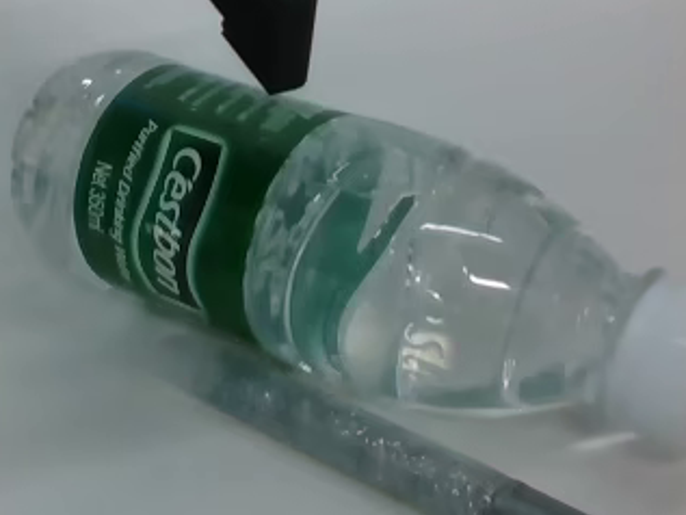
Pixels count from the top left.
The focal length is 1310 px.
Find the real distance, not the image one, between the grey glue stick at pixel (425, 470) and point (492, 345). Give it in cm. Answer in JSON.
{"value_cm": 3.0}
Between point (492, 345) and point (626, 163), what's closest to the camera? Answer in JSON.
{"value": "point (492, 345)"}
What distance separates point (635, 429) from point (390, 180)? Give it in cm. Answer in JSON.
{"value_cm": 7.1}
